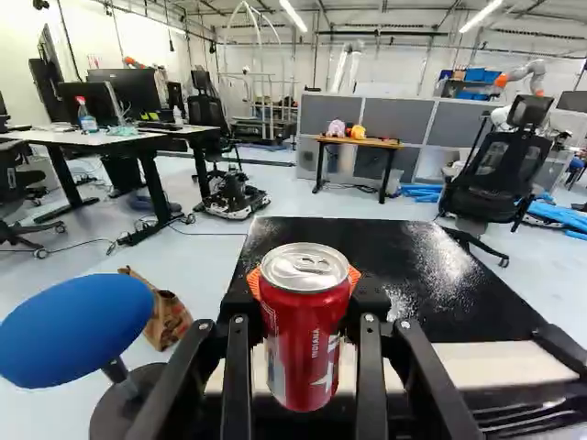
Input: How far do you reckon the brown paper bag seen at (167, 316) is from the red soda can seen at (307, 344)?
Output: 1.08 metres
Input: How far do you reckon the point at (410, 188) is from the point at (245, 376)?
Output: 3.16 metres
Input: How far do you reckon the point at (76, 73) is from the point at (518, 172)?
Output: 8.00 metres
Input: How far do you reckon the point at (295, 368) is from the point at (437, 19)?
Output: 8.36 metres
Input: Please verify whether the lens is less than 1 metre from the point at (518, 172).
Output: no
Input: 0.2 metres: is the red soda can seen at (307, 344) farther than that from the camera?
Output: no
